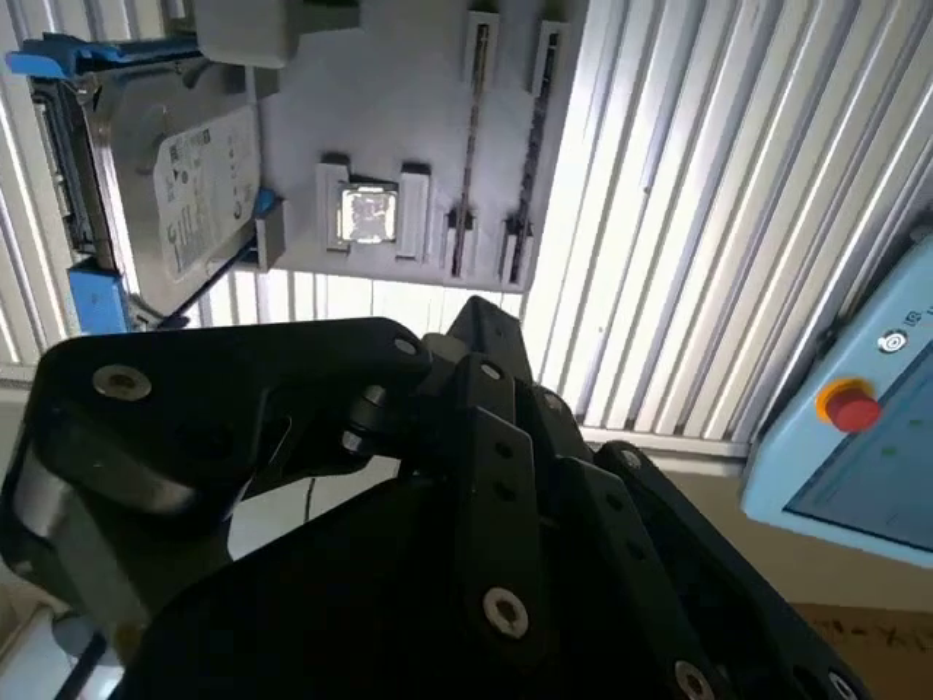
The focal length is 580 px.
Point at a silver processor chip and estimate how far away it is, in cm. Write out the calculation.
Location: (368, 204)
Edges: (366, 243), (369, 185)
Size in the image = √((369 - 366)² + (243 - 185)²) = 58 px
Real size ≈ 3.5 cm
Distance = focal length · real size / size in the image = 580 · 3.5 / 58 = 35.0 cm
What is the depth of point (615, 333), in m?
0.401
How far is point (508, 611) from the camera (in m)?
0.063
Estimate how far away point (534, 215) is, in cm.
35.2
